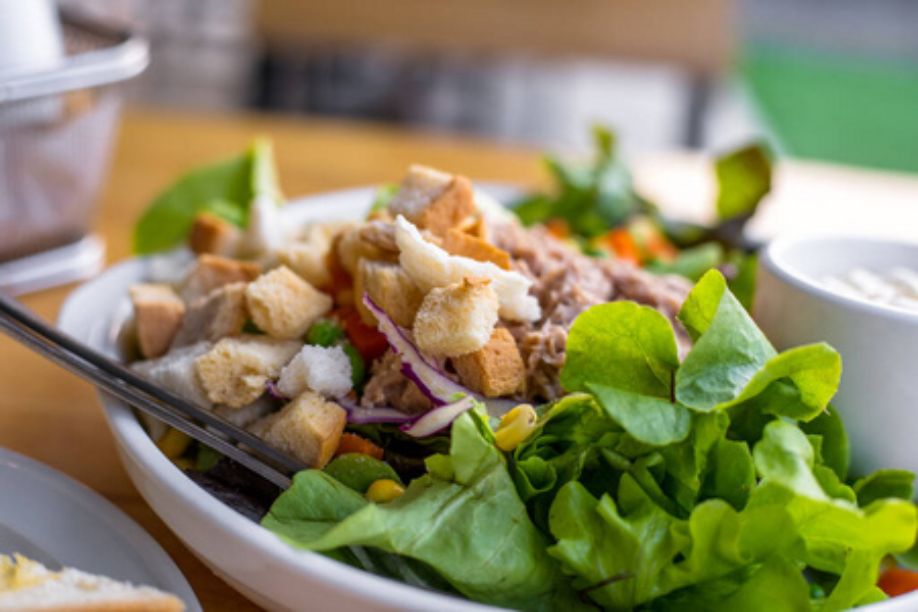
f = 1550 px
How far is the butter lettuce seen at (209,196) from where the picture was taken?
552 millimetres.
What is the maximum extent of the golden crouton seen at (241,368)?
27 millimetres.
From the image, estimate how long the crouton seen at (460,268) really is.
41 millimetres.
